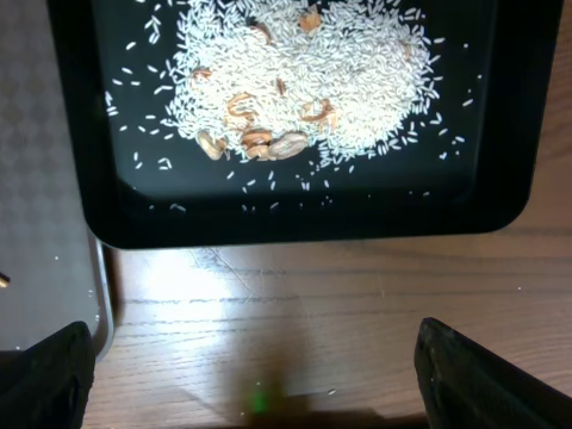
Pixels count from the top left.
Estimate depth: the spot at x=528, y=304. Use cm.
32.3
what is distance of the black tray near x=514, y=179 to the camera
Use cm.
25.7
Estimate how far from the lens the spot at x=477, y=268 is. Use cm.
30.8
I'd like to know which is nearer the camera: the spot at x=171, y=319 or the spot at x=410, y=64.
spot at x=410, y=64
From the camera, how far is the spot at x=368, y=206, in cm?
28.1
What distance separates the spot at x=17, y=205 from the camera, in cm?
25.3
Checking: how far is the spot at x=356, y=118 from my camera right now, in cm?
26.0
